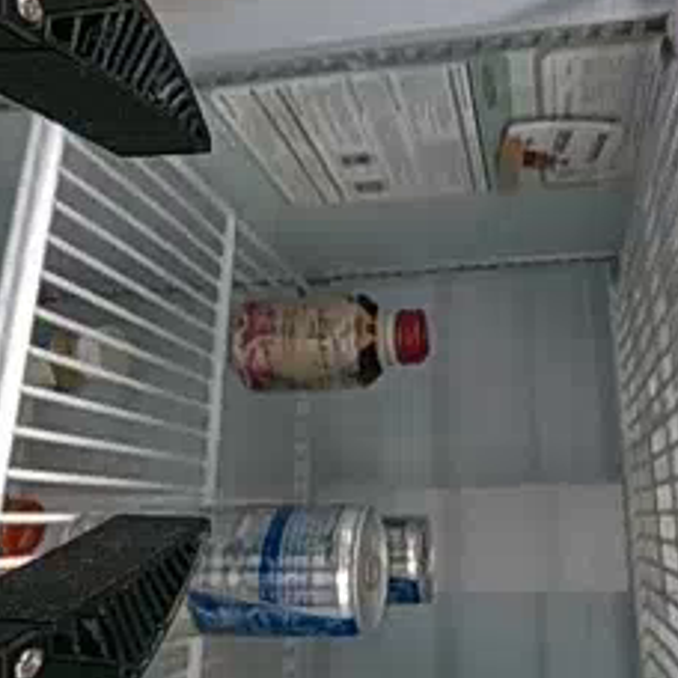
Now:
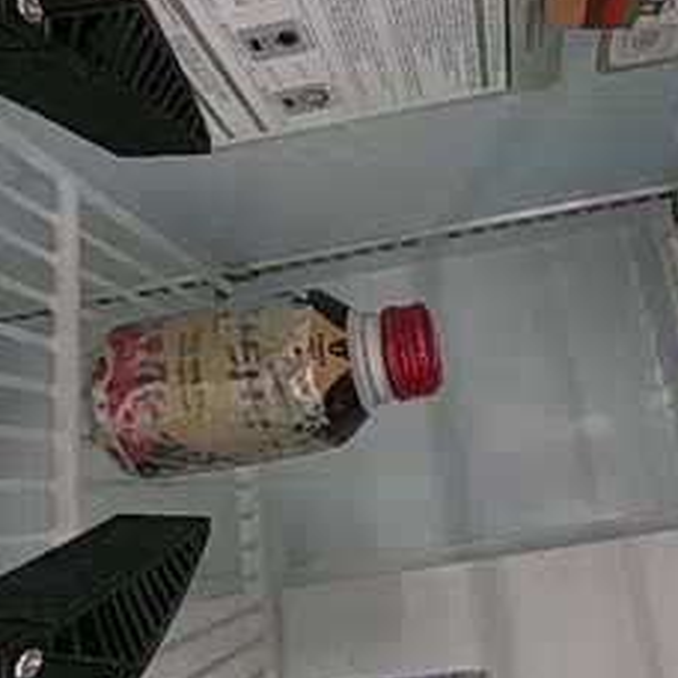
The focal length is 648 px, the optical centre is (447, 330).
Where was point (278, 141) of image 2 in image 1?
[353, 206]
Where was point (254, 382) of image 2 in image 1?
[322, 341]
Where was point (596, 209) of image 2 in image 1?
[558, 262]
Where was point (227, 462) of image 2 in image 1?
[300, 386]
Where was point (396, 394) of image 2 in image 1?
[400, 360]
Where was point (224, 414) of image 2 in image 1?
[304, 357]
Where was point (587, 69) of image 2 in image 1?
[535, 184]
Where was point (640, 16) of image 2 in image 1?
[556, 165]
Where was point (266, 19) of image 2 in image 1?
[353, 150]
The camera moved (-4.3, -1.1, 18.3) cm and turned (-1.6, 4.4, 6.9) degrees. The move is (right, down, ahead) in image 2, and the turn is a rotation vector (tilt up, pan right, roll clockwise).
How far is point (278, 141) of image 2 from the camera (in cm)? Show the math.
Match in image 1: (353, 206)
Lens distortion: small
Without the rotation = (353, 206) rotated by (1.6, -4.4, -6.9) degrees = (285, 201)
Shift in y = 201 - 141 = 60 px
Pixels from centre = 201 - 330 = -129 px
Depth = (focal length * move down - pixels from centre * move ahead) / shift = (648 * (-1.1) - (-129) * 18.3) / 60 = (-712.8 - (-2360.7)) / 60 = 1647.9 / 60 = 27.5 cm
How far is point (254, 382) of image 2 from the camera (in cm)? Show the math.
Match in image 1: (322, 341)
Lens distortion: small
Without the rotation = (322, 341) rotated by (1.6, -4.4, -6.9) degrees = (271, 341)
Shift in y = 341 - 382 = -41 px
Pixels from centre = 341 - 330 = 11 px
Depth = (focal length * move down - pixels from centre * move ahead) / shift = (648 * (-1.1) - 11 * 18.3) / (-41) = (-712.8 - 201.3) / (-41) = -914.1 / (-41) = 22.3 cm
